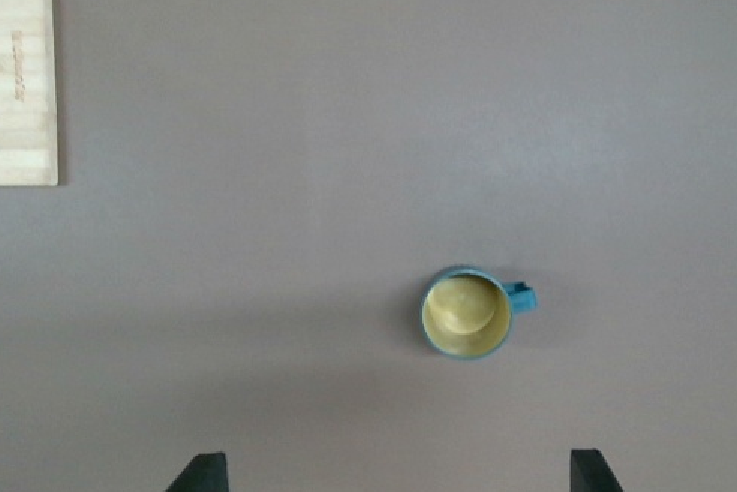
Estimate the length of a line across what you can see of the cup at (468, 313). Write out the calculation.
True size ≈ 9.8 cm
Opposite edges: (422, 299), (511, 327)
Size in pixels = sqrt((511 - 422)^2 + (327 - 299)^2) = 93 px
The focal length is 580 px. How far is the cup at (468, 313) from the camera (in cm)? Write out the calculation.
Depth = focal length * true size / size in pixels = 580 * 9.8 / 93 = 61.1 cm
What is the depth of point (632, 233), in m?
0.610
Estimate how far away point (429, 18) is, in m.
0.597
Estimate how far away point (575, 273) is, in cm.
61.3
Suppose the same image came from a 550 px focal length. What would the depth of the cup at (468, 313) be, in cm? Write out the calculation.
Depth = focal length * true size / size in pixels = 550 * 9.8 / 93 = 58.0 cm
